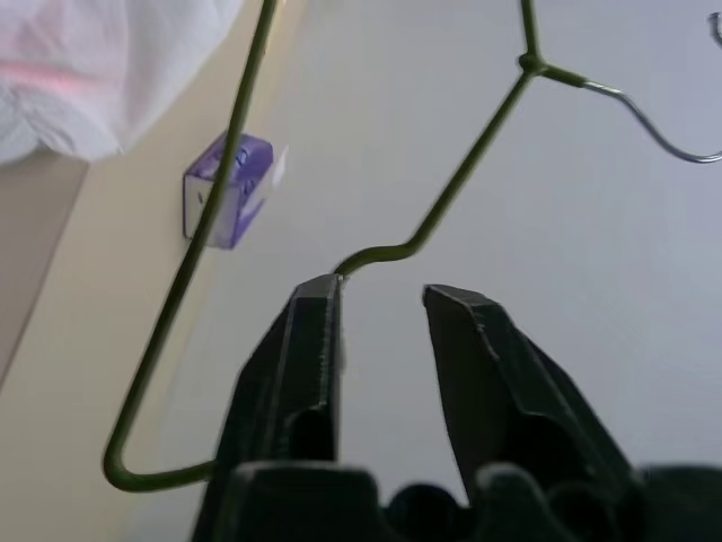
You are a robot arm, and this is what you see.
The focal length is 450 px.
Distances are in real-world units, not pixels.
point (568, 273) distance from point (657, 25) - 42 cm
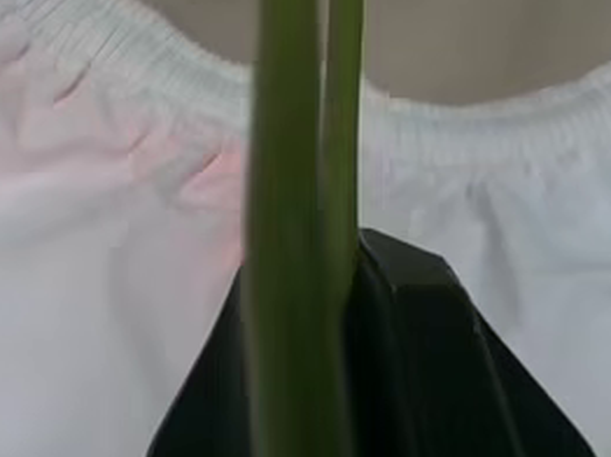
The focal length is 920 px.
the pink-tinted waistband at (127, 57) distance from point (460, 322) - 20 cm
